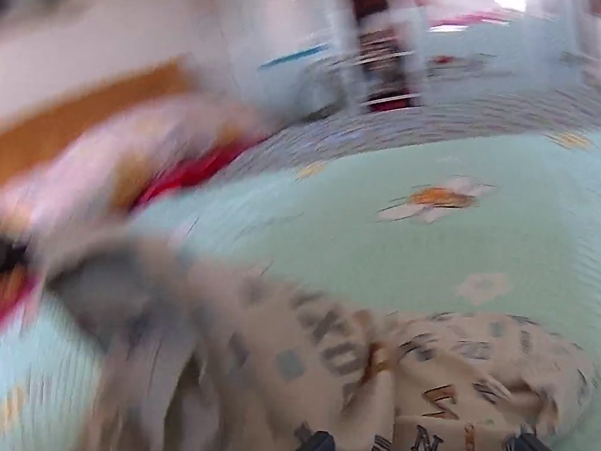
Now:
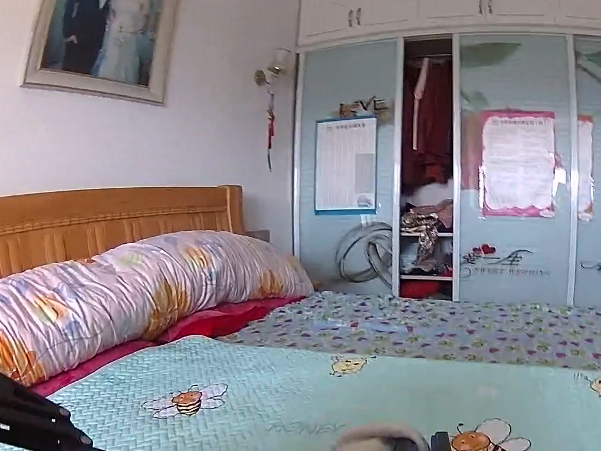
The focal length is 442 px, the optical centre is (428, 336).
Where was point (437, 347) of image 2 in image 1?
[399, 139]
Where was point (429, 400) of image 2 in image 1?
[390, 175]
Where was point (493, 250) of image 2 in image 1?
[453, 60]
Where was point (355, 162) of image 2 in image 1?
[296, 7]
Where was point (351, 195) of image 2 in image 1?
[296, 38]
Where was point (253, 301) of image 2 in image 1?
[216, 151]
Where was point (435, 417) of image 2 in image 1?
[396, 184]
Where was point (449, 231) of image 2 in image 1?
[403, 50]
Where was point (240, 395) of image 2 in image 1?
[207, 220]
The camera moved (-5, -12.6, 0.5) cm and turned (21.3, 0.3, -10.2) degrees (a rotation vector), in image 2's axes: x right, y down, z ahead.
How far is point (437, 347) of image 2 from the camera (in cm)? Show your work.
Same point in image 1: (399, 139)
Lens distortion: too large to triangulate
Depth by eye: about 117.0 cm
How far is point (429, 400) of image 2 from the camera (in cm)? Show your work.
Same point in image 1: (390, 175)
Lens distortion: too large to triangulate
Depth by eye: about 82.5 cm
